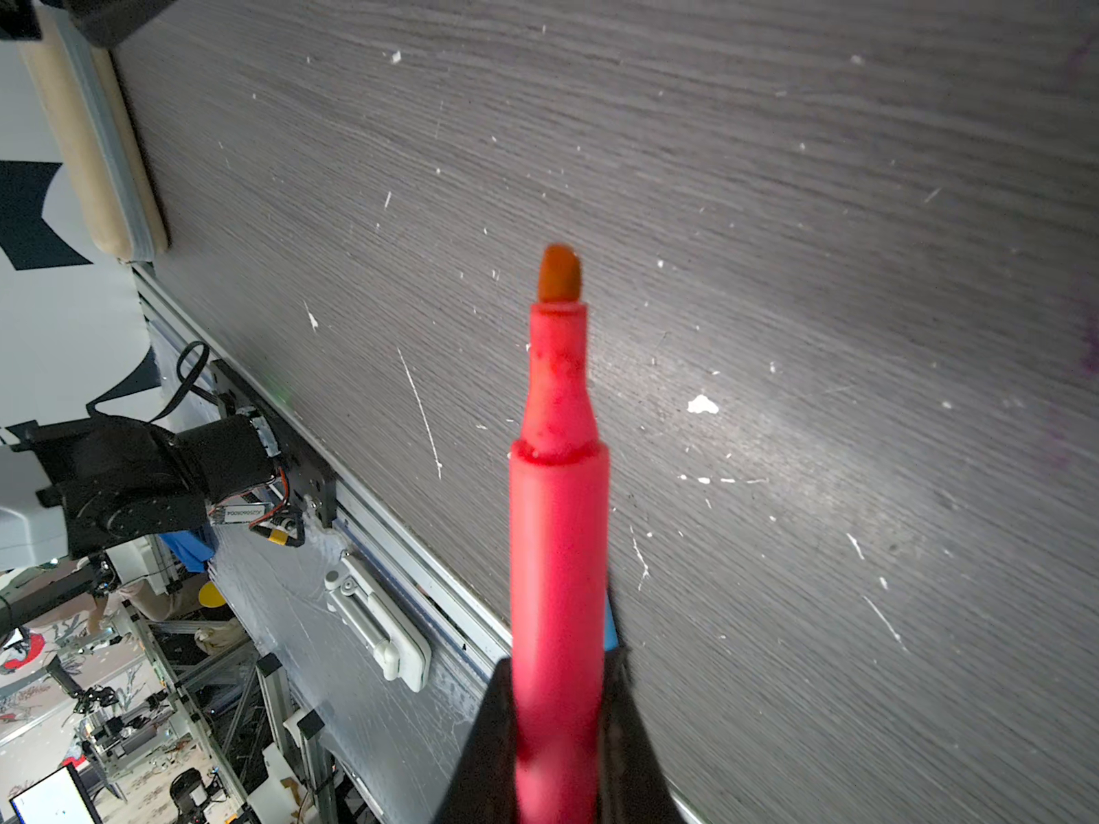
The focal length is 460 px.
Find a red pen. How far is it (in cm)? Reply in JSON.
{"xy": [559, 453], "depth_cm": 6.1}
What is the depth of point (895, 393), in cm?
13.2
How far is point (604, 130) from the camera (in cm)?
15.8
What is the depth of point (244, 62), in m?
0.274
